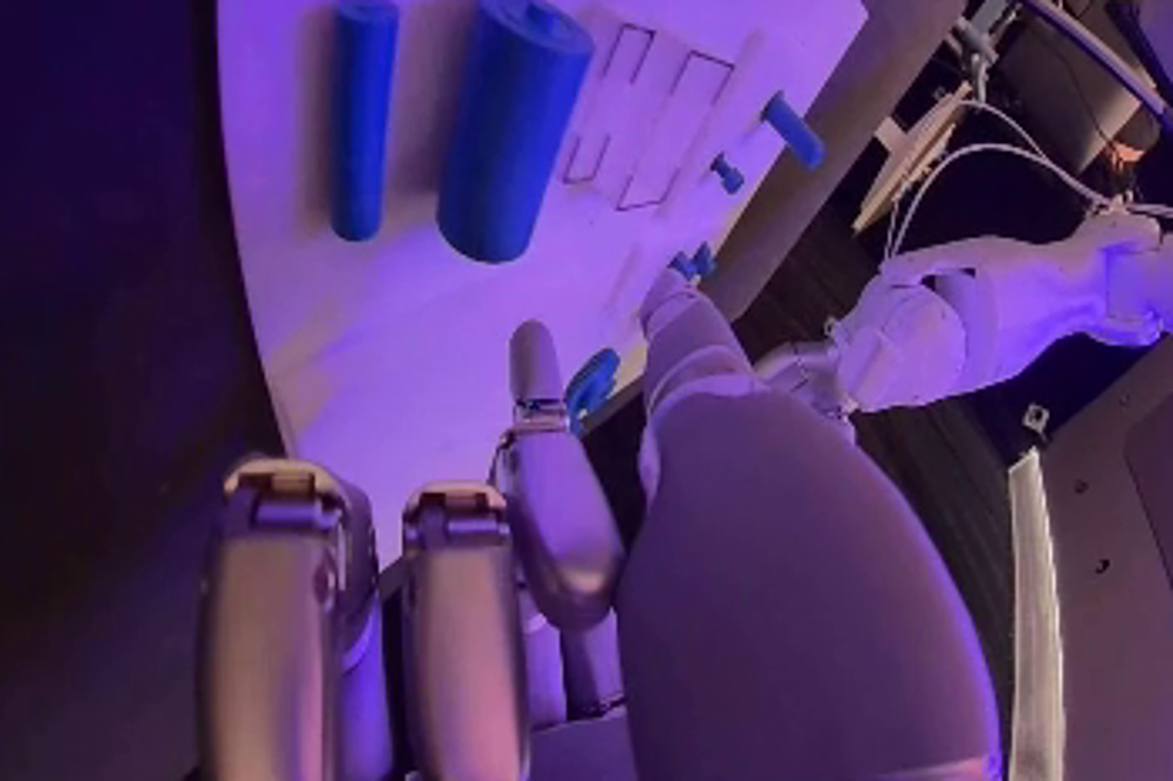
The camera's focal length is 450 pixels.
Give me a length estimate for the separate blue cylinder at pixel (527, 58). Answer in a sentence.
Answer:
The object referred to as the separate blue cylinder at pixel (527, 58) is roughly 2.5in long.
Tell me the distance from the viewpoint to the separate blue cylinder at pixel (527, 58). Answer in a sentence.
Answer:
From the viewpoint of this photo, the separate blue cylinder at pixel (527, 58) is 3.7in away.
